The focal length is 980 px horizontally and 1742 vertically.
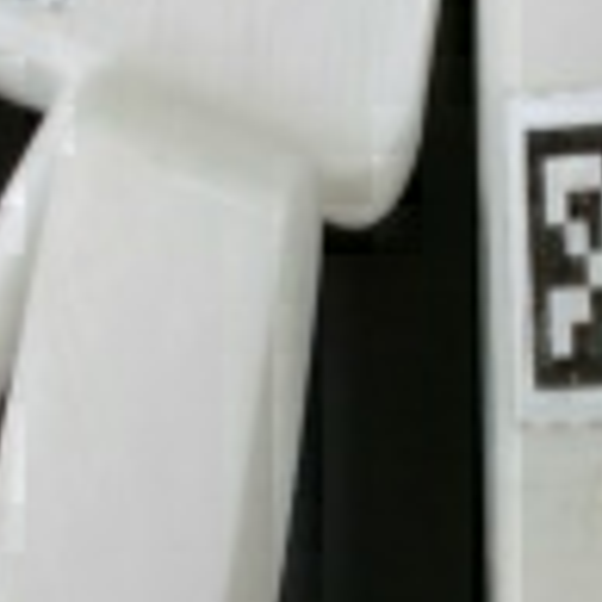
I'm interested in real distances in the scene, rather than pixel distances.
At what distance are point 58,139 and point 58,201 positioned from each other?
0.011 meters

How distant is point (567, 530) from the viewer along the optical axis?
0.377 ft

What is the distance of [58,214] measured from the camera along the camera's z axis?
13.2cm

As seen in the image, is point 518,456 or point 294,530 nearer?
point 518,456

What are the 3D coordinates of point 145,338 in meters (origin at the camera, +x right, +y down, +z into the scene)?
(-0.019, 0.003, 0.127)

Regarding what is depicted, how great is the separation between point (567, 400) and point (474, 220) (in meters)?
0.040

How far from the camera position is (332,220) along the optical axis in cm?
14.7

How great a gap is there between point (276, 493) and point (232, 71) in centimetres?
3.4

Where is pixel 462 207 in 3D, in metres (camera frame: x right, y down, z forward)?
(0.026, -0.009, 0.156)

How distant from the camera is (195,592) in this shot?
120 millimetres

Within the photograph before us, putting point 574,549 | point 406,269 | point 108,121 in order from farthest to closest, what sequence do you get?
point 406,269, point 108,121, point 574,549

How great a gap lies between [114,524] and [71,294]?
18mm

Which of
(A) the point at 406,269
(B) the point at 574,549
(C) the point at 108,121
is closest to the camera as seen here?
(B) the point at 574,549

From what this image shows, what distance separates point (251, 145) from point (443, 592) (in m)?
0.047

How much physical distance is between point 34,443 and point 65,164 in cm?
2.1

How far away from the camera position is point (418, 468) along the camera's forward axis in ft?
0.490

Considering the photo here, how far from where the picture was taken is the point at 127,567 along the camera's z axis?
0.122 metres

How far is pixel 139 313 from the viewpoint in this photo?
128 millimetres

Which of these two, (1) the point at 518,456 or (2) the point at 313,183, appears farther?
(2) the point at 313,183

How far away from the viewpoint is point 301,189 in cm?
13.3

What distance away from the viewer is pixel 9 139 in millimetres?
167

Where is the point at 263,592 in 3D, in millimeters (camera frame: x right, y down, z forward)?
(-5, 23, 137)

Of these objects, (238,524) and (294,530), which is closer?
(238,524)
